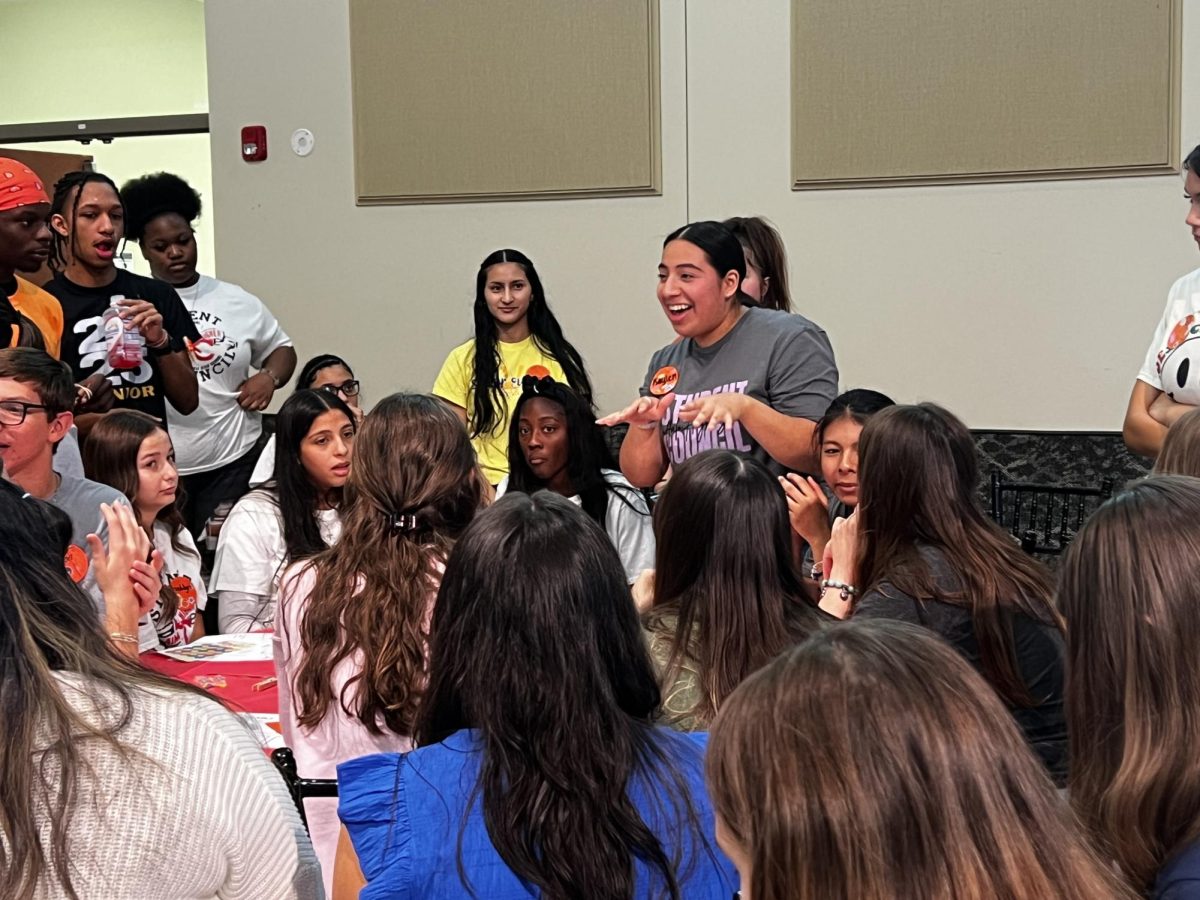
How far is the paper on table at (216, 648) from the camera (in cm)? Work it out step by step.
Endpoints: (159, 651), (272, 648)
Real size ~ 27.1 cm
Apparent size = sqrt((272 - 159)**2 + (651 - 648)**2) = 113 px
Focal length ~ 1340 px
Depth = focal length * real size / apparent size = 1340 * 27.1 / 113 = 321.4 cm
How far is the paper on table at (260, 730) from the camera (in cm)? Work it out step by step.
Endpoints: (244, 712), (274, 750)
Real size ~ 9.0 cm
Apparent size = sqrt((274 - 244)**2 + (750 - 712)**2) = 48 px
Depth = focal length * real size / apparent size = 1340 * 9.0 / 48 = 251.2 cm
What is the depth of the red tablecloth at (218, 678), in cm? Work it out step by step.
Endpoints: (142, 662), (275, 672)
Real size ~ 29.4 cm
Apparent size = sqrt((275 - 142)**2 + (672 - 662)**2) = 133 px
Depth = focal length * real size / apparent size = 1340 * 29.4 / 133 = 296.2 cm
